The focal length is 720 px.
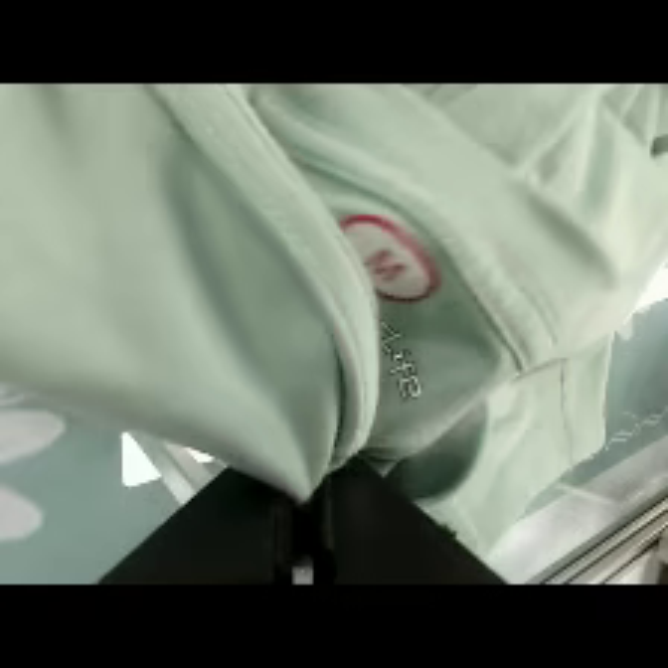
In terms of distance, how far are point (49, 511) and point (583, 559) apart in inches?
13.61

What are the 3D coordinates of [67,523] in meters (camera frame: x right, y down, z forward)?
(-0.067, 0.049, 0.196)

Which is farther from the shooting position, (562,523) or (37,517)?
(562,523)

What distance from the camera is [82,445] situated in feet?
0.628

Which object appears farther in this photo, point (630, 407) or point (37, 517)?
point (630, 407)

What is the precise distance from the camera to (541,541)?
0.390 meters

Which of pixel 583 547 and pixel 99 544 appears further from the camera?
pixel 583 547

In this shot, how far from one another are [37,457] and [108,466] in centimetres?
2.1

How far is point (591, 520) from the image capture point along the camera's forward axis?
16.74 inches

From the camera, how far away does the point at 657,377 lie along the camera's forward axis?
42.0cm

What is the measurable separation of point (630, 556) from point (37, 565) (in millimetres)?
411

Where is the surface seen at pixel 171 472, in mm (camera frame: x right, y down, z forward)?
(-42, 38, 213)

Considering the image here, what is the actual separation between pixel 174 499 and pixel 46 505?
40 millimetres

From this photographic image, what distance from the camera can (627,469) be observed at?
0.435 metres

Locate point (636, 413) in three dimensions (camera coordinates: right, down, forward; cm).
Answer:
(19.0, 3.9, 41.9)

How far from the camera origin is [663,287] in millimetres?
384

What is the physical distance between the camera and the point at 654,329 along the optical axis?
395 mm

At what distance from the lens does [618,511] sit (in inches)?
17.56

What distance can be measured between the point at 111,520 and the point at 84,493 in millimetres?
14

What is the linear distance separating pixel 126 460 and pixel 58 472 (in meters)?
0.019

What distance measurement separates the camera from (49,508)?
19.1cm
